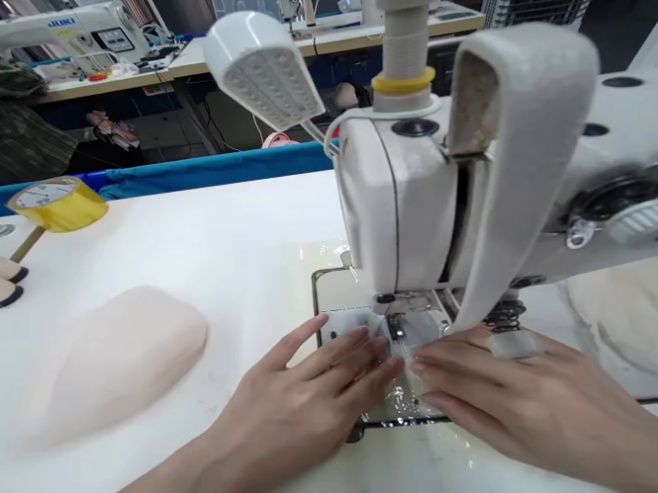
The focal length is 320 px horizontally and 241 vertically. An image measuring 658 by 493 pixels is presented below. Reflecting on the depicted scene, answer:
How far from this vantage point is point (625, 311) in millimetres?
233

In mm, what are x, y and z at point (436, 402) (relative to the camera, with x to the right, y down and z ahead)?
(72, 138, 199)

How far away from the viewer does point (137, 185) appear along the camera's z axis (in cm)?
59.9

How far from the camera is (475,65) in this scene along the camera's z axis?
0.070m

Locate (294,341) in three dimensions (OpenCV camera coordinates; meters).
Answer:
(-0.024, 0.086, 0.209)

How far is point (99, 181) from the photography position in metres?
0.570

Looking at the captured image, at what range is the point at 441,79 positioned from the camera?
0.442ft

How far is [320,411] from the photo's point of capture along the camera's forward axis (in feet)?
0.558

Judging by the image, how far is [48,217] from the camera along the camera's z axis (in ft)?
1.417

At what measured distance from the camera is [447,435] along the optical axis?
0.197m

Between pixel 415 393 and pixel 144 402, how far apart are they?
20.5cm

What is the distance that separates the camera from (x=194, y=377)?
24.9 cm

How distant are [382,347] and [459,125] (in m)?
0.224

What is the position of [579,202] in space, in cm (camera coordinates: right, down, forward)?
(6.5, -1.5, 8.4)
